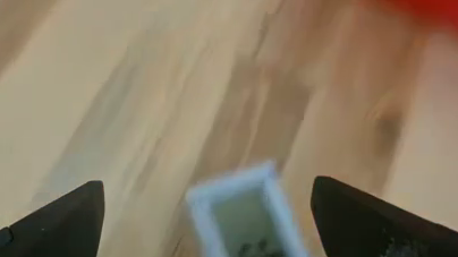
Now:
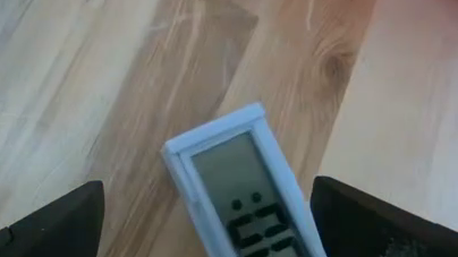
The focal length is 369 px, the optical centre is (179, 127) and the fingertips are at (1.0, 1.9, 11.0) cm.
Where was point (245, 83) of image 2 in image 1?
[305, 145]
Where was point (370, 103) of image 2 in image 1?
[424, 160]
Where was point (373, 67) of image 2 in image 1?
[425, 125]
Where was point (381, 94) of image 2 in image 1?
[434, 151]
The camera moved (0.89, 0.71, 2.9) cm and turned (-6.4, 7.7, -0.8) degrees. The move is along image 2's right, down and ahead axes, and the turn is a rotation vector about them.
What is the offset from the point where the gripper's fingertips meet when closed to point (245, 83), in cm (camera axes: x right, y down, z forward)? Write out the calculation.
In image 1: (305, 145)
Lens distortion: small
Corrected for the turn = (305, 145) rotated by (6.4, -7.7, 0.8) degrees = (252, 105)
Shift in y = 105 − 83 = 22 px
Pixels from centre = 105 − 127 = -22 px
Depth = (focal length × move down − pixels from centre × move ahead) ÷ shift = (369 × 0.71 − (-22) × 2.9) ÷ 22 = (261.99 − (-63.8)) ÷ 22 = 325.79 ÷ 22 = 14.8 cm
Right of the camera = (x − centre x) × depth ÷ focal length = (245 − 179) × 14.8 ÷ 369 = 2.6 cm
Down from the camera = (y − centre y) × depth ÷ focal length = (83 − 127) × 14.8 ÷ 369 = -1.8 cm
From the fingertips = (right, down, depth) − fingertips = (2.6, -1.8, 14.8) − (1.0, 1.9, 11.0) = (1.6, -3.7, 3.8) cm
Between the fingers? no
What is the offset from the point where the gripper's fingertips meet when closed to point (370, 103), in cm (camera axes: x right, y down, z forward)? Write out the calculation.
In image 1: (424, 160)
Lens distortion: small
Corrected for the turn = (424, 160) rotated by (6.4, -7.7, 0.8) degrees = (357, 121)
Shift in y = 121 − 103 = 18 px
Pixels from centre = 121 − 127 = -6 px
Depth = (focal length × move down − pixels from centre × move ahead) ÷ shift = (369 × 0.71 − (-6) × 2.9) ÷ 18 = (261.99 − (-17.4)) ÷ 18 = 279.39 ÷ 18 = 15.5 cm
Right of the camera = (x − centre x) × depth ÷ focal length = (370 − 179) × 15.5 ÷ 369 = 8.0 cm
Down from the camera = (y − centre y) × depth ÷ focal length = (103 − 127) × 15.5 ÷ 369 = -1.0 cm
From the fingertips = (right, down, depth) − fingertips = (8.0, -1.0, 15.5) − (1.0, 1.9, 11.0) = (7.0, -2.9, 4.5) cm
Between the fingers? no
